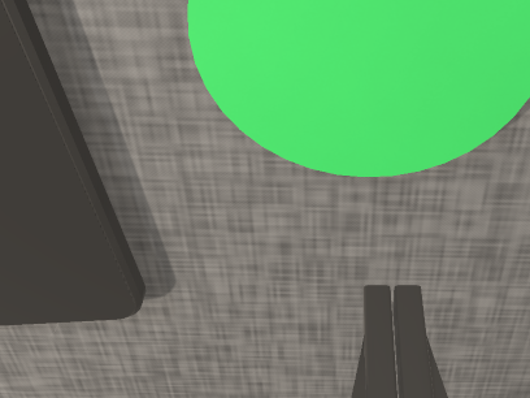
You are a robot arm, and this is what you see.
[request] Quick one: lateral offset from the jaws to the coaster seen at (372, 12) (mm)?
[reply] 4 millimetres left
[request] How far does the arm still need to advance before the fingertips are even with the coaster?
A) 19 millimetres
B) 39 millimetres
[reply] B) 39 millimetres
